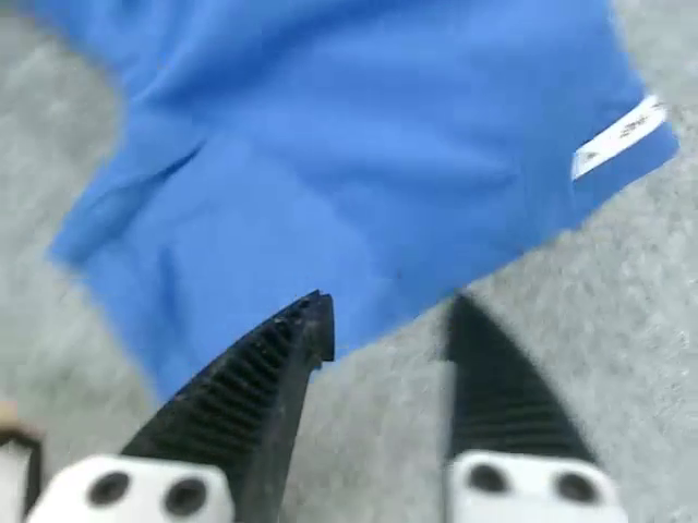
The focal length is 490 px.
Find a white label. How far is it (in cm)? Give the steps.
Position in the image: (622, 135)
Edge pixels: (570, 174), (661, 104)
Size in the image = sqrt((661 - 570)**2 + (174 - 104)**2) = 115 px
True size ~ 5.1 cm
Distance from the camera = focal length * true size / size in the image = 490 * 5.1 / 115 = 21.7 cm
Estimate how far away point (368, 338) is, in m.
0.225
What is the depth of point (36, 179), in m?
0.171
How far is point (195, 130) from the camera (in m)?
0.177
